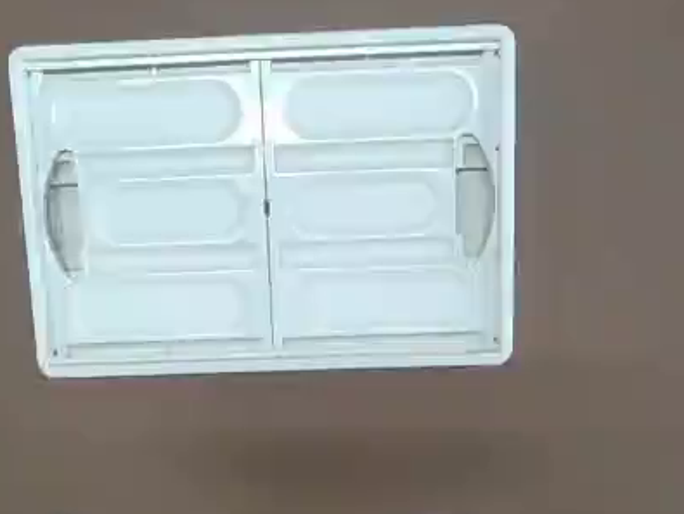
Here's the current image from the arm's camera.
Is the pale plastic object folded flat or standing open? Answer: It appears to be folded flat.
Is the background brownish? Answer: Yes, it is.
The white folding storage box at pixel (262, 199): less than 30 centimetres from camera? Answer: No.
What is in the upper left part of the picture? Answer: It is a pale, rectangular plastic item that looks like a collapsible storage box.
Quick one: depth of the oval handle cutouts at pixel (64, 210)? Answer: Depth: 58.3 centimetres.
